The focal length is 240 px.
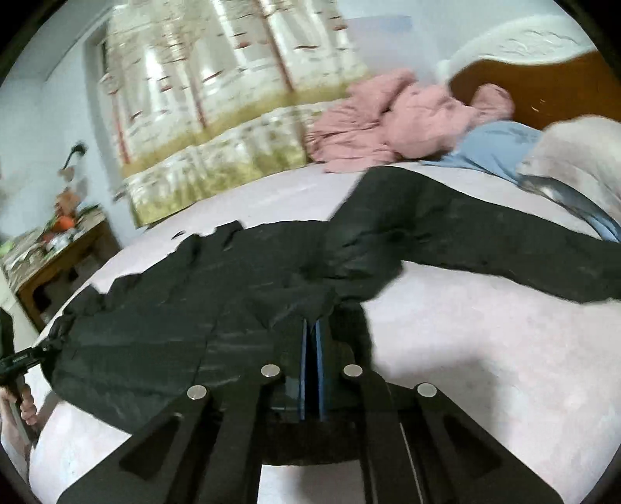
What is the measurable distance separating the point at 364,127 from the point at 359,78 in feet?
1.488

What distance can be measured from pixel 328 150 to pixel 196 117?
2.582 feet

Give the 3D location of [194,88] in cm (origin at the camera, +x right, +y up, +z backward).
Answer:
(-64.3, 96.8, -96.4)

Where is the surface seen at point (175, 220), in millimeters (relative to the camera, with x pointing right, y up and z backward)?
(-668, 205, -1047)

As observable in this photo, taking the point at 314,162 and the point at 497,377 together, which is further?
the point at 314,162

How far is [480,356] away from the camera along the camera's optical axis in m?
0.129

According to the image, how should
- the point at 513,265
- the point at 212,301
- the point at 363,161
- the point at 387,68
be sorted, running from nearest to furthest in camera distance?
the point at 513,265 → the point at 212,301 → the point at 363,161 → the point at 387,68

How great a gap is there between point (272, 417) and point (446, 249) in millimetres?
241

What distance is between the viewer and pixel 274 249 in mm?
359

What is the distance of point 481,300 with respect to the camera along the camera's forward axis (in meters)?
0.172

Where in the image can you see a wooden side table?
(61,256)

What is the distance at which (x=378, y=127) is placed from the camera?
2.499 feet

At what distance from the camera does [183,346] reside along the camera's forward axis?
213 mm

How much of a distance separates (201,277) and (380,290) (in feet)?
0.908

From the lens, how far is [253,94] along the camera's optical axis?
36.83 inches

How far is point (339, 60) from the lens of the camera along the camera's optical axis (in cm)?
90.1

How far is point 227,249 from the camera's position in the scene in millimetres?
423

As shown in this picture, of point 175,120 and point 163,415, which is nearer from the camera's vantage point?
point 163,415
